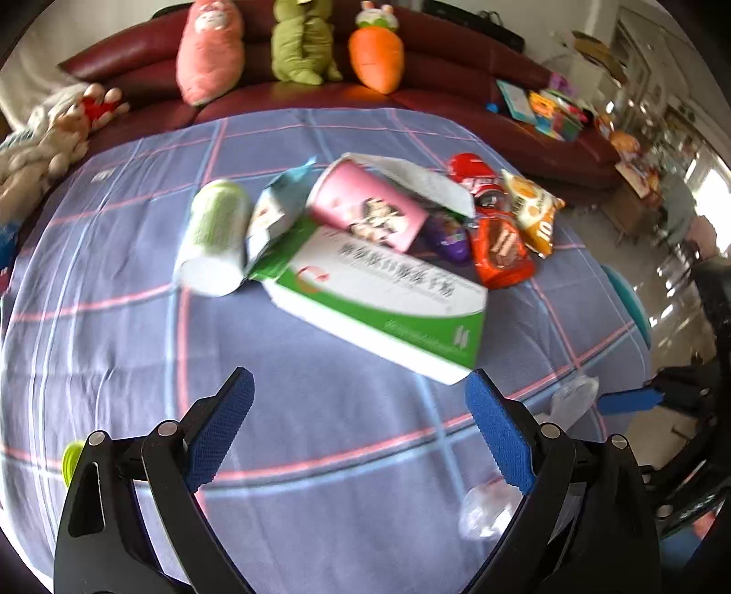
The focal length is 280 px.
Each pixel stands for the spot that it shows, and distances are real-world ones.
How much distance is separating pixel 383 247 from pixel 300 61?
0.96m

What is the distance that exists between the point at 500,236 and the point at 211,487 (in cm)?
30.4

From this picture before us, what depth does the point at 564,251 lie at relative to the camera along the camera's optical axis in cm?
31.2

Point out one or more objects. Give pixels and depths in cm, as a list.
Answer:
- green-and-white box (384, 297): 18.0 cm

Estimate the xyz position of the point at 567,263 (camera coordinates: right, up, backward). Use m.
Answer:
(0.285, 0.045, -0.297)

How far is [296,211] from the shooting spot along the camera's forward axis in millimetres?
201

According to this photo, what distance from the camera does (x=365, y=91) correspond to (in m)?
0.84

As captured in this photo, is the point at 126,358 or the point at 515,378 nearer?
the point at 126,358

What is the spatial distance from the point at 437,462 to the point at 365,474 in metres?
0.05

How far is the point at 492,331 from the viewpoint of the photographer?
21.7 centimetres

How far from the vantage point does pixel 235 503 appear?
120 millimetres

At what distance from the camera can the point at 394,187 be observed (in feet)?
0.72

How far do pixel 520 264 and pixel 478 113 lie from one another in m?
1.07

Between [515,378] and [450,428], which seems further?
[515,378]

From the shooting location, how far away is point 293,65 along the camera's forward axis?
2.352 feet

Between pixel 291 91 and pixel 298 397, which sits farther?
pixel 291 91

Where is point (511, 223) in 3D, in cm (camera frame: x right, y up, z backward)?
(15.4, 7.3, -24.0)

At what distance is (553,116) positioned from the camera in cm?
106.3
